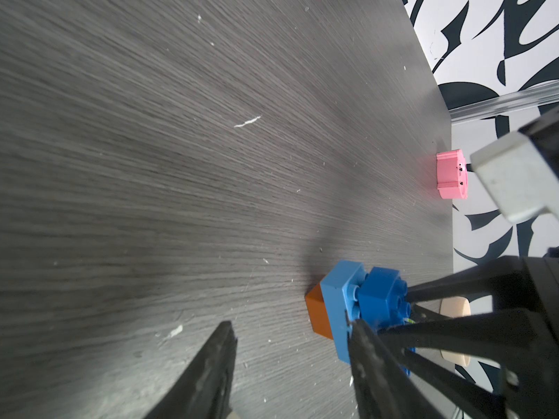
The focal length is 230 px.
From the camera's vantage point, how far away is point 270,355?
0.518 ft

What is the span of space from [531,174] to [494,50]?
0.64m

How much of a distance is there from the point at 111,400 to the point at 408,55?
1.716ft

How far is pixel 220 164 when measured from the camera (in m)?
0.14

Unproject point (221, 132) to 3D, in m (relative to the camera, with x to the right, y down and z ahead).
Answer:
(-0.033, -0.042, 0.136)

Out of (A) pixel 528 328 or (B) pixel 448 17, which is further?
(B) pixel 448 17

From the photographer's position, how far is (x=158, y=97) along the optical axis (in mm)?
112

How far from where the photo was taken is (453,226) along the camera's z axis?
0.65m

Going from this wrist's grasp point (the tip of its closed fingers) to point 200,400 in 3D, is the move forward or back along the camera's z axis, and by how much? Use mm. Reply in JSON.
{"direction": "back", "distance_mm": 33}

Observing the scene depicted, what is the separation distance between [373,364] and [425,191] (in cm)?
44.4

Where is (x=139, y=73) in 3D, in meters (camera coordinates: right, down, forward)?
(-0.063, -0.058, 0.107)

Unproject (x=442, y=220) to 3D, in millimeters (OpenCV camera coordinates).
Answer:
(382, 23, 534)

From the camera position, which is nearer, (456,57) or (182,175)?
(182,175)

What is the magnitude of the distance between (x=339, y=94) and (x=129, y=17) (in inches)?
7.05

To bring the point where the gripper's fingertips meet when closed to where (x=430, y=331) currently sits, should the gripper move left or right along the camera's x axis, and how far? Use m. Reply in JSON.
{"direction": "right", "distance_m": 0.074}

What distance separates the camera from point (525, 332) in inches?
3.84

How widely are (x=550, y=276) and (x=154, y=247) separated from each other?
199mm

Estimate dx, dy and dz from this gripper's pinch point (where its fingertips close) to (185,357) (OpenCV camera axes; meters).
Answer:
(-0.050, 0.020, 0.022)

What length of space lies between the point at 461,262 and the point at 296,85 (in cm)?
69.4

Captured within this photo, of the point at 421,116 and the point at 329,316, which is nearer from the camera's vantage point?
the point at 329,316

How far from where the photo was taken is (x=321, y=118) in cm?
20.5

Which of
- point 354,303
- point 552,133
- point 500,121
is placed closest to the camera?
point 552,133

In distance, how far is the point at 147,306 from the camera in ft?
0.35

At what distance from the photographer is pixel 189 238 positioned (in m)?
0.12

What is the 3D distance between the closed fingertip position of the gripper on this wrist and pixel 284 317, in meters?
0.07

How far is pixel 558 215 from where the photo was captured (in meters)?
0.08

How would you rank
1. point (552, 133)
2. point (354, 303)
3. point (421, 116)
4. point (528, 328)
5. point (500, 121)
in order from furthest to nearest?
point (500, 121)
point (421, 116)
point (354, 303)
point (528, 328)
point (552, 133)
